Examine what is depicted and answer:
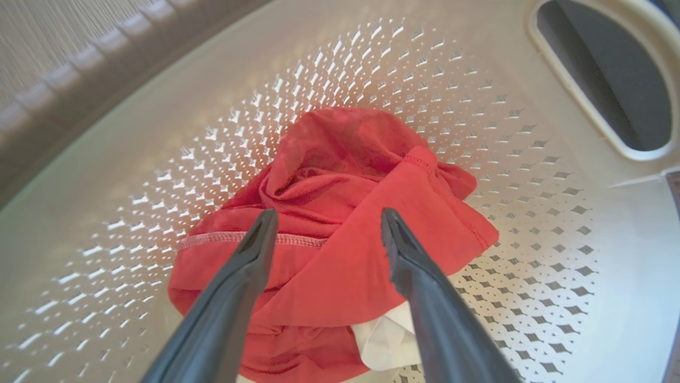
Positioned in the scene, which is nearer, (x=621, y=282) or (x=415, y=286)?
(x=415, y=286)

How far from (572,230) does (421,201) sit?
4.11 inches

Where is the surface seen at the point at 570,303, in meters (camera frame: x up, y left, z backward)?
(-0.077, -0.149, -0.161)

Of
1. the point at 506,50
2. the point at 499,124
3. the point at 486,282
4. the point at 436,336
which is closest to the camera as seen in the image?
the point at 436,336

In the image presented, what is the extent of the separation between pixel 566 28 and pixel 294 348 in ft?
1.445

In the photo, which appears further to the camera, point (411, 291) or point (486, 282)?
point (486, 282)

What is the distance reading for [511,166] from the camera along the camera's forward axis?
0.187 meters

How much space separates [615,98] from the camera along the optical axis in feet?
0.982

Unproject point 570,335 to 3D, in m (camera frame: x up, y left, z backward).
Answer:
(-0.092, -0.141, -0.150)

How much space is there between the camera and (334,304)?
0.161 metres

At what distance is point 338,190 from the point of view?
177 millimetres

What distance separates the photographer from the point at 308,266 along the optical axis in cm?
15.6

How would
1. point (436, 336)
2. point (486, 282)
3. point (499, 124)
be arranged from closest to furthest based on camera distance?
point (436, 336) < point (499, 124) < point (486, 282)

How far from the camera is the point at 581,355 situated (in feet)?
0.459

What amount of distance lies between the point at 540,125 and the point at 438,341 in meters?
0.156

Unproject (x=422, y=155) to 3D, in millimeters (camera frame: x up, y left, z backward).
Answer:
(19, -59, -184)

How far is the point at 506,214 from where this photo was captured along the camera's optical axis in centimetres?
20.8

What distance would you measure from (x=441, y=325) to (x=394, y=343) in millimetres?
155

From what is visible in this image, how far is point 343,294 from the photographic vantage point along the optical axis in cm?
16.2

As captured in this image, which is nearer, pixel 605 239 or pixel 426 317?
pixel 426 317

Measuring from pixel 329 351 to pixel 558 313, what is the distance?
154mm

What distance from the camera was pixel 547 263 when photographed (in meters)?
0.183

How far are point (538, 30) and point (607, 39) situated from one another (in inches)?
9.88
